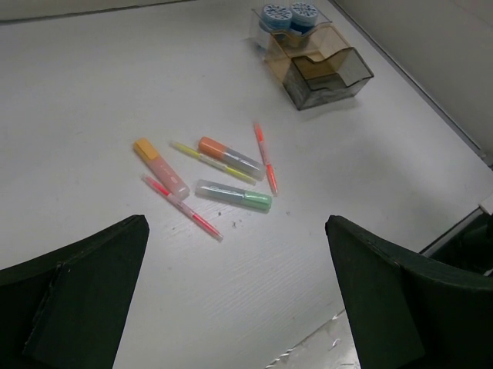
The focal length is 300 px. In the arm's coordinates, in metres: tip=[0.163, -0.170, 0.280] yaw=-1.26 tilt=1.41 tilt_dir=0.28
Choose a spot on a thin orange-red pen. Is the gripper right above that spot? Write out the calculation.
Thin orange-red pen: pixel (259, 134)
Where the gripper would land: (201, 305)
Error right in the picture ≈ 0.081 m
Error up in the picture ≈ 0.287 m
Picture right, in the arm's axes = (cos(yaw), sin(yaw)) = (cos(-1.26), sin(-1.26)) = (0.306, -0.952)
Picture up, in the arm's axes = (-sin(yaw), cos(yaw)) = (0.952, 0.306)
Move = error right × picture right + error up × picture up = 0.081 × (0.306, -0.952) + 0.287 × (0.952, 0.306) = (0.298, 0.011) m
New position = tip + move = (0.163, -0.170) + (0.298, 0.011) = (0.461, -0.159) m
Length of the move = √(0.298² + 0.011²) = 0.298 m
Lined up (within 0.02 m)? 0.298 ≥ 0.02, so no
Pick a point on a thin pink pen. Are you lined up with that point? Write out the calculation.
Thin pink pen: pixel (155, 184)
Where the gripper would land: (201, 305)
Error right in the picture ≈ -0.079 m
Error up in the picture ≈ 0.165 m
Picture right, in the arm's axes = (cos(yaw), sin(yaw)) = (cos(-1.26), sin(-1.26)) = (0.306, -0.952)
Picture up, in the arm's axes = (-sin(yaw), cos(yaw)) = (0.952, 0.306)
Move = error right × picture right + error up × picture up = -0.079 × (0.306, -0.952) + 0.165 × (0.952, 0.306) = (0.133, 0.126) m
New position = tip + move = (0.163, -0.170) + (0.133, 0.126) = (0.296, -0.044) m
Length of the move = √(0.133² + 0.126²) = 0.183 m
Lined up (within 0.02 m)? 0.183 ≥ 0.02, so no
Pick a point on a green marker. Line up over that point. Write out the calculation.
Green marker: pixel (211, 190)
Where the gripper would land: (201, 305)
Error right in the picture ≈ 0.003 m
Error up in the picture ≈ 0.163 m
Picture right, in the arm's axes = (cos(yaw), sin(yaw)) = (cos(-1.26), sin(-1.26)) = (0.306, -0.952)
Picture up, in the arm's axes = (-sin(yaw), cos(yaw)) = (0.952, 0.306)
Move = error right × picture right + error up × picture up = 0.003 × (0.306, -0.952) + 0.163 × (0.952, 0.306) = (0.156, 0.047) m
New position = tip + move = (0.163, -0.170) + (0.156, 0.047) = (0.319, -0.123) m
Length of the move = √(0.156² + 0.047²) = 0.163 m
Lined up already (within 0.02 m)? 0.163 ≥ 0.02, so no
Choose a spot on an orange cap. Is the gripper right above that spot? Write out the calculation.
Orange cap: pixel (209, 146)
Where the gripper would land: (201, 305)
Error right in the picture ≈ -0.005 m (measured parallel to the ground, though from here the point appears right of the landing spot)
Error up in the picture ≈ 0.237 m
Picture right, in the arm's axes = (cos(yaw), sin(yaw)) = (cos(-1.26), sin(-1.26)) = (0.306, -0.952)
Picture up, in the arm's axes = (-sin(yaw), cos(yaw)) = (0.952, 0.306)
Move = error right × picture right + error up × picture up = -0.005 × (0.306, -0.952) + 0.237 × (0.952, 0.306) = (0.224, 0.077) m
New position = tip + move = (0.163, -0.170) + (0.224, 0.077) = (0.387, -0.093) m
Length of the move = √(0.224² + 0.077²) = 0.237 m
Lined up (within 0.02 m)? 0.237 ≥ 0.02, so no
